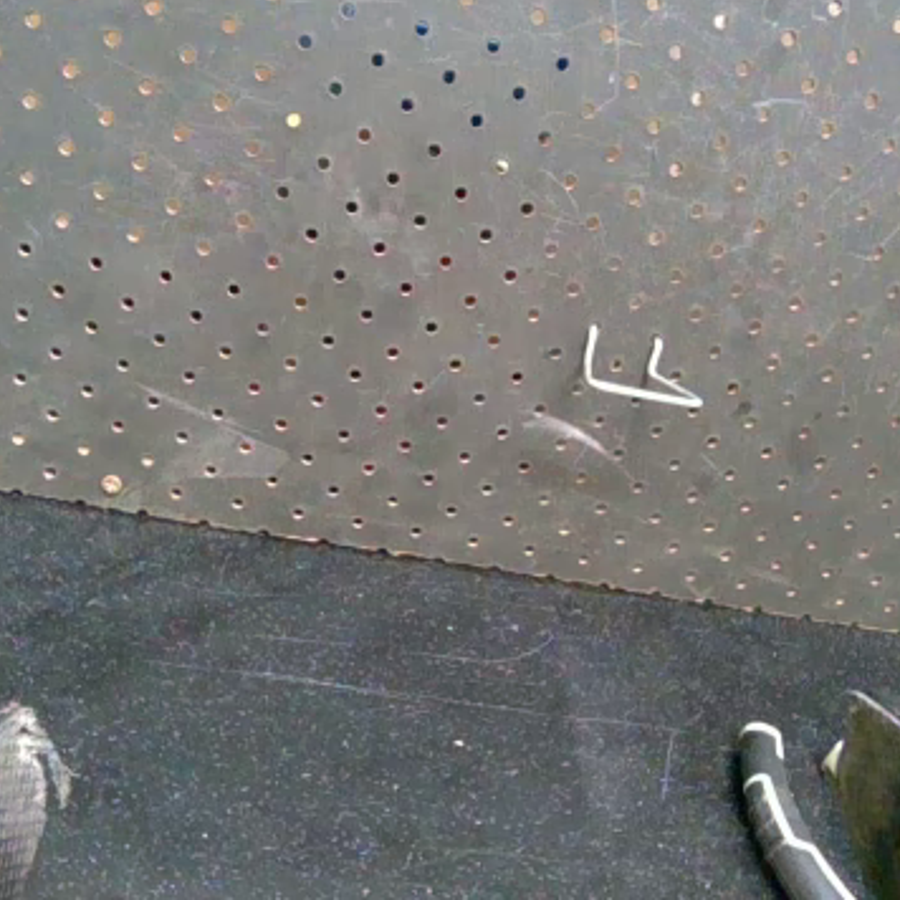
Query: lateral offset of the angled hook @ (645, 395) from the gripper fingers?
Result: Right by 3.2 inches
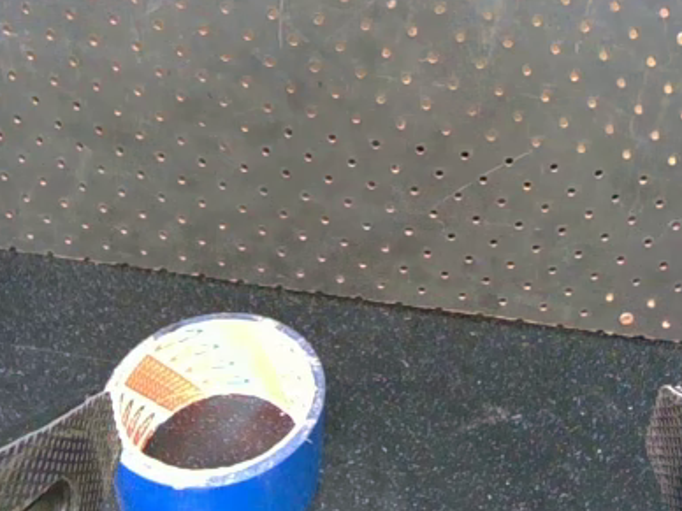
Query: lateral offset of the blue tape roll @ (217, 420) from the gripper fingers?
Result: Left by 3.4 inches
